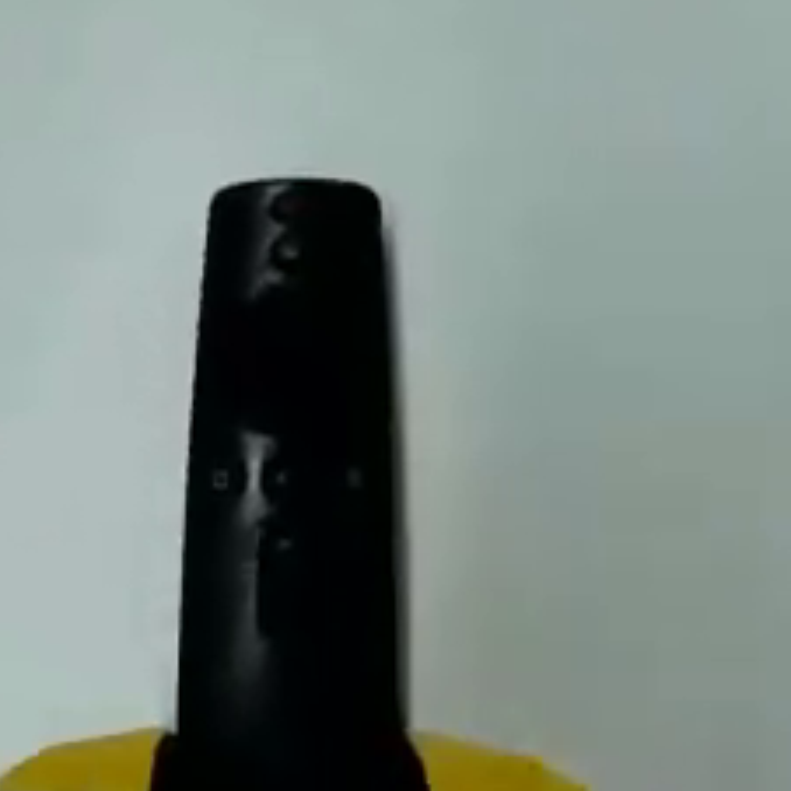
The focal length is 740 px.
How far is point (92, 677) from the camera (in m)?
0.13
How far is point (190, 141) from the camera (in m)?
0.18
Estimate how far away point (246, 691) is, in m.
0.11
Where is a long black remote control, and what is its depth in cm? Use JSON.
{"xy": [288, 771], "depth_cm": 10.3}
